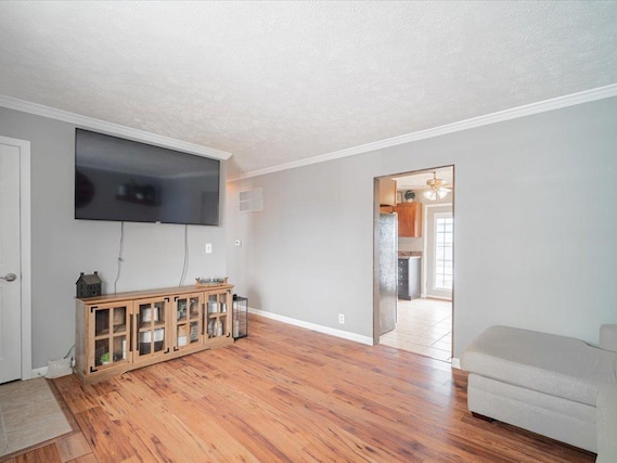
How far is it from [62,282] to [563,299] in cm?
465

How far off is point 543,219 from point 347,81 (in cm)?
213

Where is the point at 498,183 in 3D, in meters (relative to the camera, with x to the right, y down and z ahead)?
(1.87, -0.47, 2.89)

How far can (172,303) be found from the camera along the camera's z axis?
11.0ft

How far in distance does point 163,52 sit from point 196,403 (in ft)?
8.58

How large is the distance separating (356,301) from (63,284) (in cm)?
322

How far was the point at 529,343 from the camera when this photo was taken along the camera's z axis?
2.32m

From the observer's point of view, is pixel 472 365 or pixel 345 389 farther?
pixel 345 389

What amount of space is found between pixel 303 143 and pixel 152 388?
3.04 meters

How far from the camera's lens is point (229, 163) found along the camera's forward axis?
190 inches

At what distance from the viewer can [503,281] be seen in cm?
284

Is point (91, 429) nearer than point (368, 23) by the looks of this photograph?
No

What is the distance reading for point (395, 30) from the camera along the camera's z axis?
174cm

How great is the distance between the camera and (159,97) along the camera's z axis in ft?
8.70

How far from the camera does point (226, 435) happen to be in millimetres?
2084

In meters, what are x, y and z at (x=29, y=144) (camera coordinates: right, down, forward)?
(-2.61, -0.81, 2.92)

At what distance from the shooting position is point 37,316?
2930mm

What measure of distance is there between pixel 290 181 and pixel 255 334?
2.35 m

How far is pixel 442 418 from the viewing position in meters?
2.24

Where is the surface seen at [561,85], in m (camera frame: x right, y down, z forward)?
(1.99, -1.15, 2.29)

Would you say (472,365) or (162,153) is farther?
(162,153)

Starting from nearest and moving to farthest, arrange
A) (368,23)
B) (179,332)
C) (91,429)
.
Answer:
(368,23) → (91,429) → (179,332)

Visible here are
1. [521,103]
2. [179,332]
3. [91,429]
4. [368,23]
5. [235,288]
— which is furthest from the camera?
[235,288]
